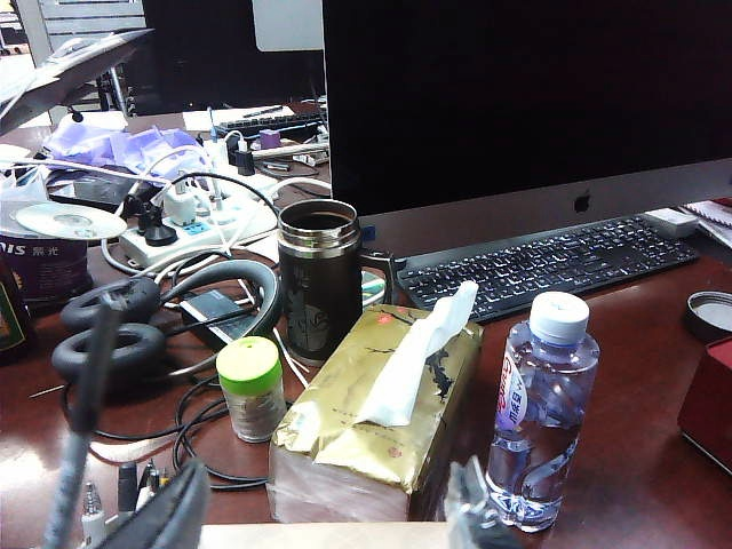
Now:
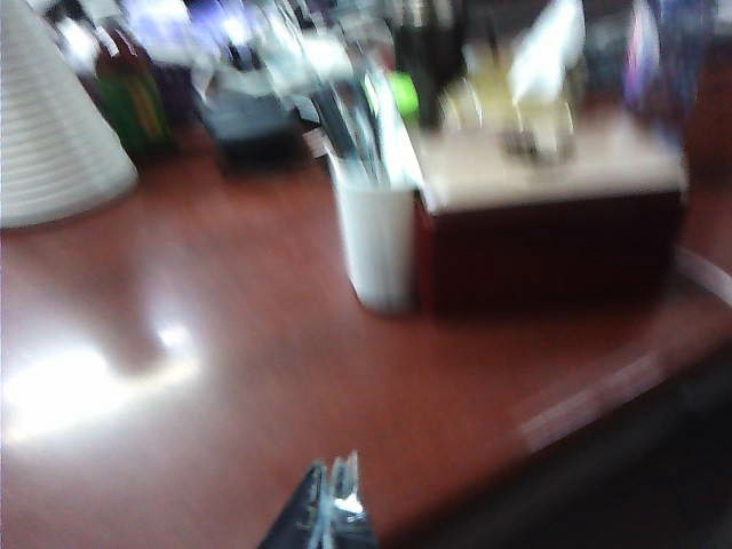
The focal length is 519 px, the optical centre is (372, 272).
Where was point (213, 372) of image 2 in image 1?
out of view
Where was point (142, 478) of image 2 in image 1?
out of view
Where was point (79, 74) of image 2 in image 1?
out of view
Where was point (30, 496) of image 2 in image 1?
out of view
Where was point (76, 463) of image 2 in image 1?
out of view
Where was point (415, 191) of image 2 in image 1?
out of view
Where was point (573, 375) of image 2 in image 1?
out of view
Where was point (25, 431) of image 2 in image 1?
out of view
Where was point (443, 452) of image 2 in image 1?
out of view
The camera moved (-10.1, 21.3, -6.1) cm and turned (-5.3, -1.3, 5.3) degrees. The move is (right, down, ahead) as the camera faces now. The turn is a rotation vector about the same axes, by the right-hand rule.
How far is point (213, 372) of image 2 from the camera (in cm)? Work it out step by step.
Same point in image 1: out of view, so can't triangulate
Depth ≈ 32.0 cm
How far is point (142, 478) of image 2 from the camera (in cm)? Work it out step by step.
Same point in image 1: out of view, so can't triangulate
Depth ≈ 26.1 cm
